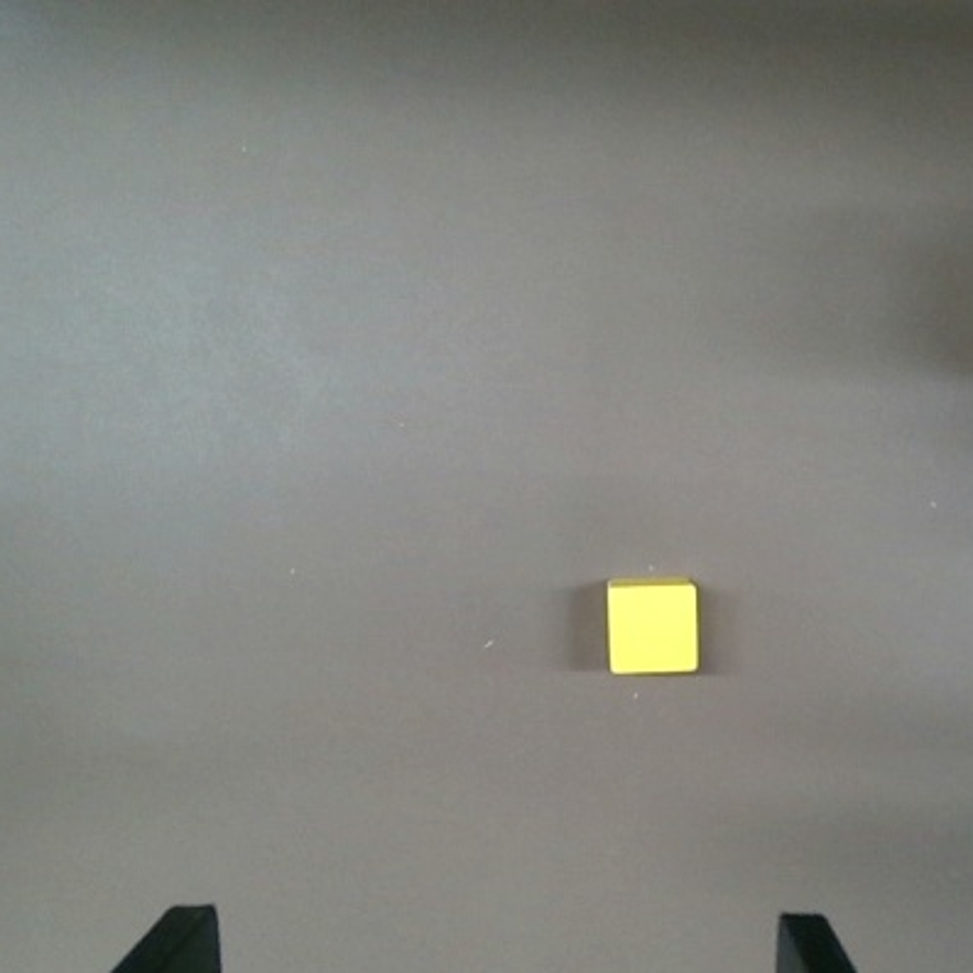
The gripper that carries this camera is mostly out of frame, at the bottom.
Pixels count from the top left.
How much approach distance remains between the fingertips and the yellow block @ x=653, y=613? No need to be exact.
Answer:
39 cm
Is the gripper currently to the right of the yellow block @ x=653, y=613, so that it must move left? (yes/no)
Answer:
no
